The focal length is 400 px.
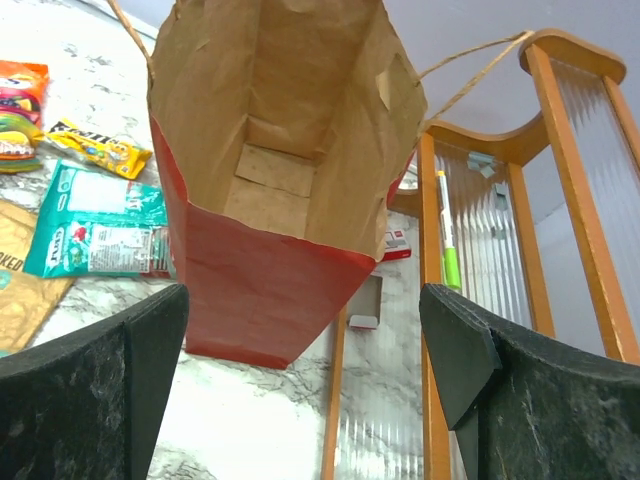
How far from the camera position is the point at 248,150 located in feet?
1.865

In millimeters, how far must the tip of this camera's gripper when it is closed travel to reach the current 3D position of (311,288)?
112

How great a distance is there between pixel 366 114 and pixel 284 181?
18.8 centimetres

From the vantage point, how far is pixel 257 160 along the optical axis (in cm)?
56.6

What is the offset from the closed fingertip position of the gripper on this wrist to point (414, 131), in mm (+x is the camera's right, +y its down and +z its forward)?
(79, -104, 158)

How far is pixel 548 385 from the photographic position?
0.223 feet

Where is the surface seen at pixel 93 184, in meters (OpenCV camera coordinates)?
(-0.260, -0.065, 0.444)

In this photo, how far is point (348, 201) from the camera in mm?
430

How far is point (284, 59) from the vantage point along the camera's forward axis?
1.481 feet

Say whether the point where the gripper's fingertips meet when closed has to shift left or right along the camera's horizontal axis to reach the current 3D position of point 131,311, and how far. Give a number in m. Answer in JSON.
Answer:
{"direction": "left", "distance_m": 0.047}

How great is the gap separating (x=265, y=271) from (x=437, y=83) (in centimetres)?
43.8

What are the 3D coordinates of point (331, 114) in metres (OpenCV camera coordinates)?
(0.012, -0.166, 0.514)

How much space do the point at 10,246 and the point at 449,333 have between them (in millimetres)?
468

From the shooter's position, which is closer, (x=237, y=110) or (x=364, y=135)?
(x=364, y=135)

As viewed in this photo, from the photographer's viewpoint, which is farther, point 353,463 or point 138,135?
point 138,135

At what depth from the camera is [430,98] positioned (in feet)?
1.890

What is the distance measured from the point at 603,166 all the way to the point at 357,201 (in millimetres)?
220

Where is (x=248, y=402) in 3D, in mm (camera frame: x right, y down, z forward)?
(-78, 172, 419)

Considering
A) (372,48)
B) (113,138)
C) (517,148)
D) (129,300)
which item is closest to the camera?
(372,48)

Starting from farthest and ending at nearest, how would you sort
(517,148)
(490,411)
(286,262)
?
1. (517,148)
2. (286,262)
3. (490,411)

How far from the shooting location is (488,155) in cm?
48.5

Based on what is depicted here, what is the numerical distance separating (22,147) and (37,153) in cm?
2.8

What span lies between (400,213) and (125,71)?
1.519 feet

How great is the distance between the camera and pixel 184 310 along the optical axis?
145 millimetres

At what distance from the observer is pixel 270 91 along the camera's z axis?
19.39 inches

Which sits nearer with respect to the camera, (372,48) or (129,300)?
(372,48)

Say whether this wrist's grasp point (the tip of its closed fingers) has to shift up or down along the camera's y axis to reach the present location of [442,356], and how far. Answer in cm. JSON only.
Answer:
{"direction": "down", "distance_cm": 1.8}
